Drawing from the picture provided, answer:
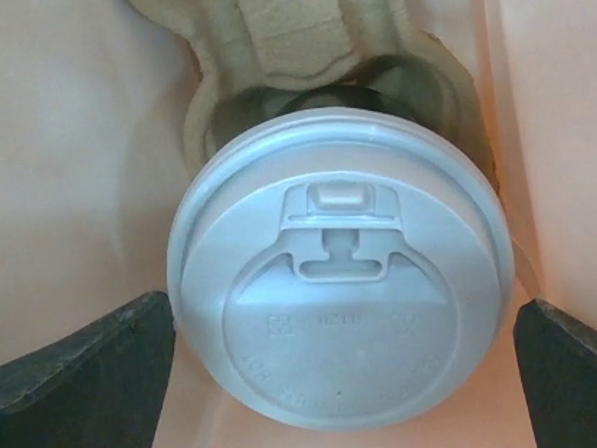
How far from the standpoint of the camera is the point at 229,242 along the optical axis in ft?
0.436

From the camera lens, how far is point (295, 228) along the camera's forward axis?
130 mm

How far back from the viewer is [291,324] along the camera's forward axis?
140 millimetres

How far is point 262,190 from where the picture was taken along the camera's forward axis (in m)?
0.128

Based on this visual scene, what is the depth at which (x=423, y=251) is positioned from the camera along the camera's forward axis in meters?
0.128

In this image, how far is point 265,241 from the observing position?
5.18 inches

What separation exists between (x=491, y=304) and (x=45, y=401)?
0.088m

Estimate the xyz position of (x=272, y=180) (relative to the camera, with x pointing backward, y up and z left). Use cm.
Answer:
(-12.8, 0.9, 0.5)

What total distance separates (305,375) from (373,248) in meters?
0.037

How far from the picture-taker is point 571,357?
0.106 m

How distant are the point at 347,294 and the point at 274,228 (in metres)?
0.022

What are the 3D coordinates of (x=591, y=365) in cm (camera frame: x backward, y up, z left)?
(-9.7, -2.3, -4.8)

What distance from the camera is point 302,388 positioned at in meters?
0.146

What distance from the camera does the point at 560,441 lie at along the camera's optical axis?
112 mm

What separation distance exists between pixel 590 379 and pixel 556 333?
0.060 feet

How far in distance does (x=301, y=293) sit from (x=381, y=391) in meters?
0.032

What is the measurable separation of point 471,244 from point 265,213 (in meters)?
0.043

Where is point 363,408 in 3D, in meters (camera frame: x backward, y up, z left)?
(-0.147, -0.044, -0.016)
